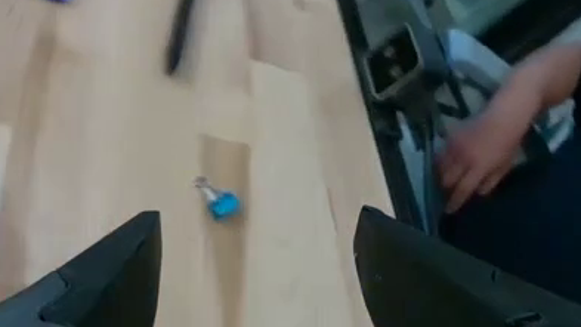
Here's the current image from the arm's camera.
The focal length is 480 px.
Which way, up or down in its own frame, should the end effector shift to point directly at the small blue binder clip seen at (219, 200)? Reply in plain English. In the gripper's own frame, pointing straight at the small blue binder clip seen at (219, 200) requires the gripper to move down.
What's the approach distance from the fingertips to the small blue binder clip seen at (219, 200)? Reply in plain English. In the pointing direction, the distance still to close between the jaws and the small blue binder clip seen at (219, 200) is 0.126 m.
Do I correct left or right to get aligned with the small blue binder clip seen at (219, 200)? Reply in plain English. The small blue binder clip seen at (219, 200) is positioned to the gripper's left.
